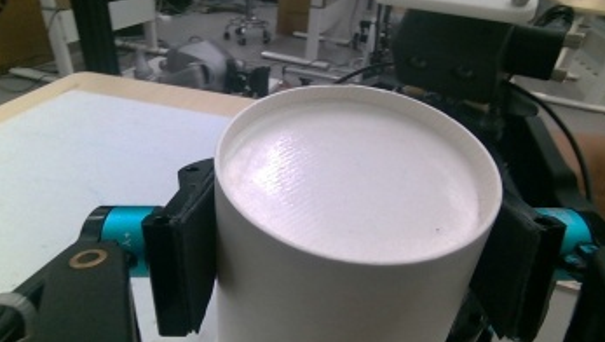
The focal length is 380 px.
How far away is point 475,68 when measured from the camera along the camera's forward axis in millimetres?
137

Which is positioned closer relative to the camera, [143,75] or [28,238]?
[28,238]

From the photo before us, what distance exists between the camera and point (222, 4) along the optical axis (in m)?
4.16

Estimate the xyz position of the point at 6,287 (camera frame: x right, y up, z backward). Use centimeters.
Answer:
(-20.4, -8.0, -25.4)

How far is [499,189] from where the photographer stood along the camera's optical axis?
0.08 meters

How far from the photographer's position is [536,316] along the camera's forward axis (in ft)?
0.26

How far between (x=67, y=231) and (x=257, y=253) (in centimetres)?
29.6

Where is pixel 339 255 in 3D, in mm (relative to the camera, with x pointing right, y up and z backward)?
(7, -15, -69)

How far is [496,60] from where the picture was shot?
0.13 meters

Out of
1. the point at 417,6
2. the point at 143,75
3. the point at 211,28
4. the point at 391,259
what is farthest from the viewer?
the point at 211,28

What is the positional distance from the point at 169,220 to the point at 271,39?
11.011 feet

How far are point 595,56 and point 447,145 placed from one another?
428.4cm

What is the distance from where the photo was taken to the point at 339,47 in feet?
10.35

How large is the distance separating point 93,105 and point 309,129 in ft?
1.61

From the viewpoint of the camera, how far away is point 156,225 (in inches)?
2.91

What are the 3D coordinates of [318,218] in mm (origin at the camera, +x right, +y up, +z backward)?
(3, -10, -76)

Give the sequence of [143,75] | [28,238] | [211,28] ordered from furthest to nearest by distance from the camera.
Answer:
[211,28], [143,75], [28,238]

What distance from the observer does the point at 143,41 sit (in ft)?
8.82

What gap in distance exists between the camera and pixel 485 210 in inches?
3.07

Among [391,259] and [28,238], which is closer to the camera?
[391,259]

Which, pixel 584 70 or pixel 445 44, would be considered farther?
pixel 584 70

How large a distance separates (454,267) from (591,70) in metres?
4.31
